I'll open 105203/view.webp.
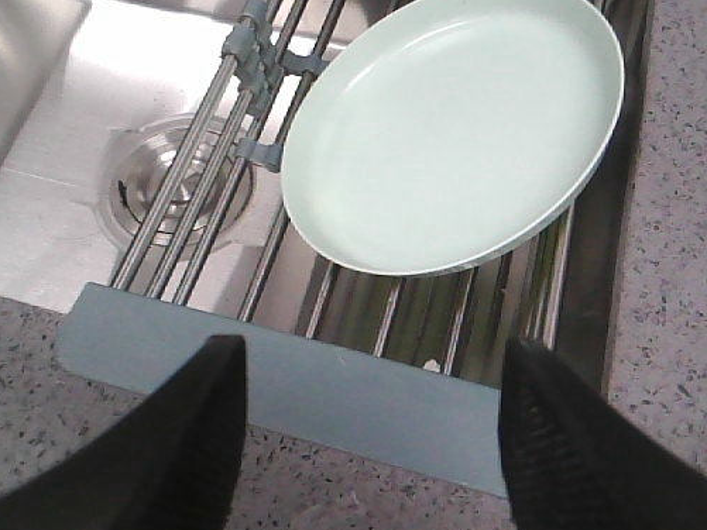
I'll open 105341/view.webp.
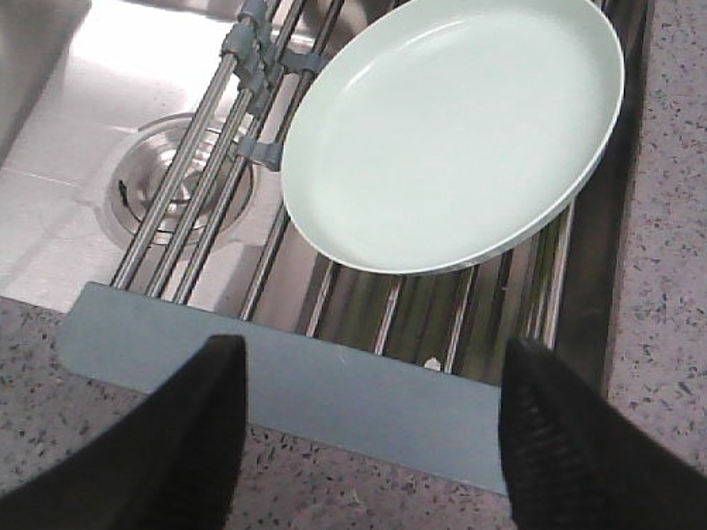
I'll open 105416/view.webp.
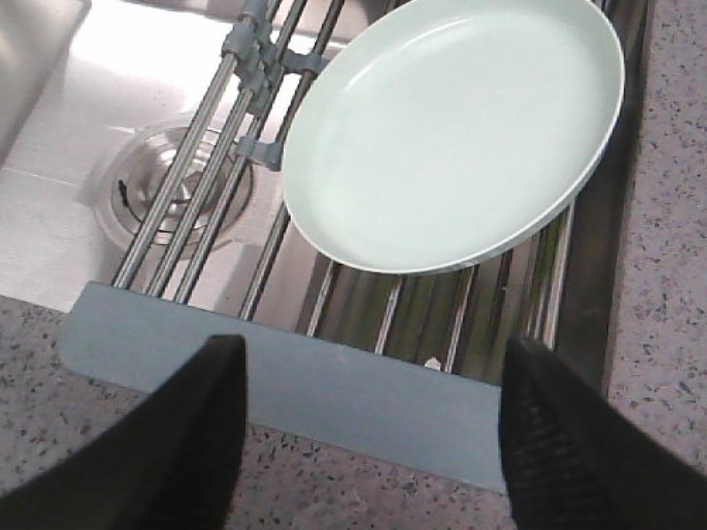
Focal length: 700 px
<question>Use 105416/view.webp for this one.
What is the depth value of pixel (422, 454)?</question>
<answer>About 23.2 cm.</answer>
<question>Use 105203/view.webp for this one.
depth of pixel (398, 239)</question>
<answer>About 33.0 cm.</answer>
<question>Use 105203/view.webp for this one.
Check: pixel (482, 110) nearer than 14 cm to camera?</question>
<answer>No.</answer>
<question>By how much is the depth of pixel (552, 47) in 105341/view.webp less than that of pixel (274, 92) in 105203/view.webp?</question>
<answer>8.3 cm.</answer>
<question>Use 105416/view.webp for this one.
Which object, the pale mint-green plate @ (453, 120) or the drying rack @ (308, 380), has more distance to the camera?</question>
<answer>The pale mint-green plate.</answer>
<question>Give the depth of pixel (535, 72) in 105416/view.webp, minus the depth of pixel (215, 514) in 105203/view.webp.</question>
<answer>23.4 cm.</answer>
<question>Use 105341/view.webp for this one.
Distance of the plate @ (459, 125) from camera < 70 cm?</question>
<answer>Yes.</answer>
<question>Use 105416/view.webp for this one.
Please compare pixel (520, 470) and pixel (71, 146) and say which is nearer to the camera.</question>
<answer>Pixel (520, 470).</answer>
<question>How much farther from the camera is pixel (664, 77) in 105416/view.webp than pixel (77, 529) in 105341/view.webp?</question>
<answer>24.7 cm.</answer>
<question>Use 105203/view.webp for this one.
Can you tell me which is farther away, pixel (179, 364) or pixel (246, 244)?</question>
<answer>Pixel (246, 244).</answer>
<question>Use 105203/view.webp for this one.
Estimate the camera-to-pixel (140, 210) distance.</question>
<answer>About 54.8 cm.</answer>
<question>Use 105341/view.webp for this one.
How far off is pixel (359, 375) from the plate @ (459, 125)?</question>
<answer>About 16.7 cm.</answer>
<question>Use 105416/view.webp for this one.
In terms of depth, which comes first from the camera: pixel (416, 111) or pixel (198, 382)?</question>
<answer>Pixel (198, 382).</answer>
